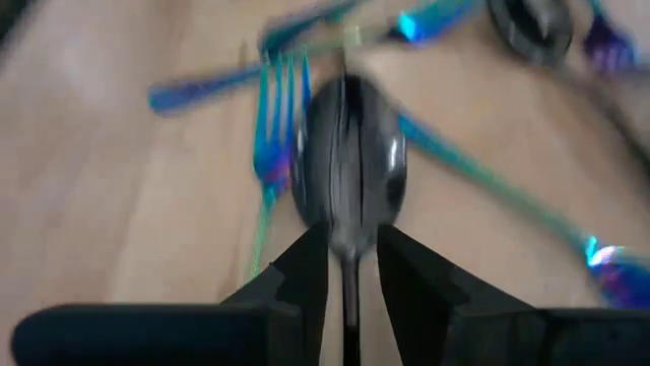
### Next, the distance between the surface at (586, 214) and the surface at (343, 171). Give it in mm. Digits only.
94

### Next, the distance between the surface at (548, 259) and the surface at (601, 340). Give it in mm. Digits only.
94

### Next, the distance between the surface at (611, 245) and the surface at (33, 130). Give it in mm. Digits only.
236

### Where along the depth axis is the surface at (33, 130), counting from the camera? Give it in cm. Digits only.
14.4

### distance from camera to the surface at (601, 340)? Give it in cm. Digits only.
3.5

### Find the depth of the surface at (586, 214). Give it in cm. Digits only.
12.3

